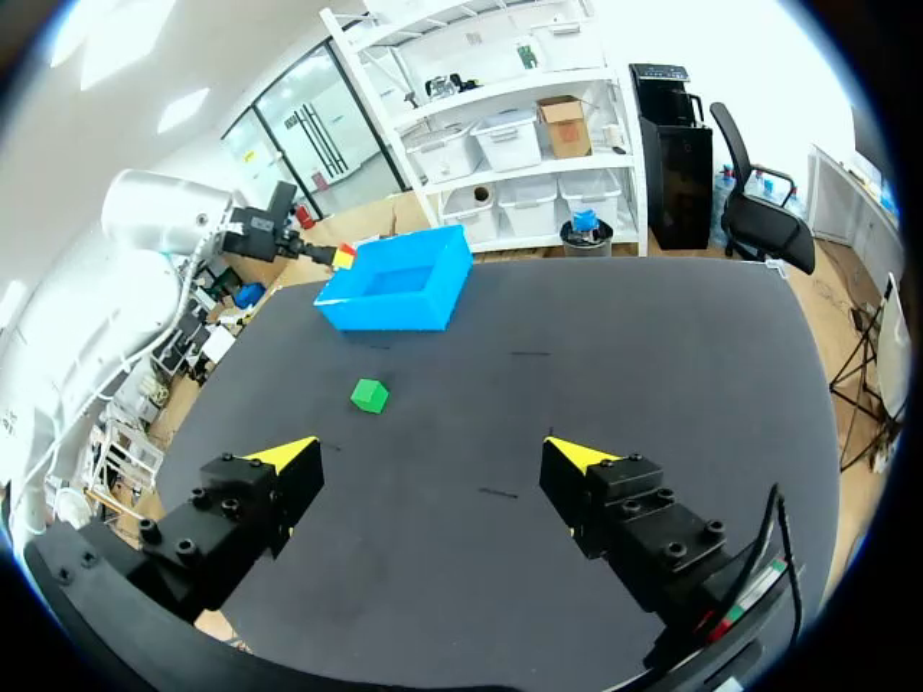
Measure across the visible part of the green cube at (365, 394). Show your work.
Real size ≈ 4.5 cm
Edge pixels: (352, 391), (387, 401)
Apparent size = √((387 - 352)² + (401 - 391)²) = 36 px
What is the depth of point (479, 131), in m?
1.11
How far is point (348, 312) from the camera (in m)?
0.45
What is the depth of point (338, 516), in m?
0.28
